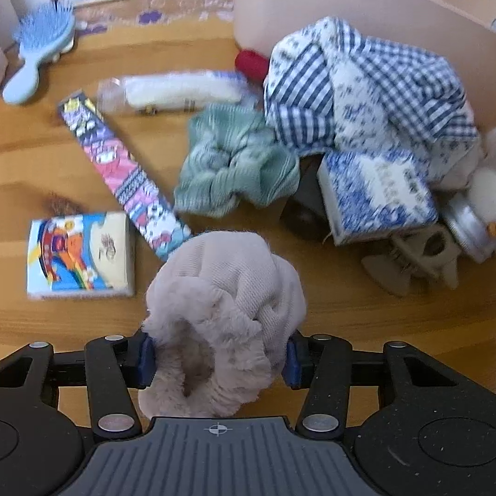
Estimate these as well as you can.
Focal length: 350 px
> For the shortest reach from an image edge to the blue-and-white tissue pack, should the arm enter from the left or right edge?
right
> In a horizontally mirrored copy of this shot, the green scrunchie sits on which side of the blue-and-white tissue pack, left or right?
right
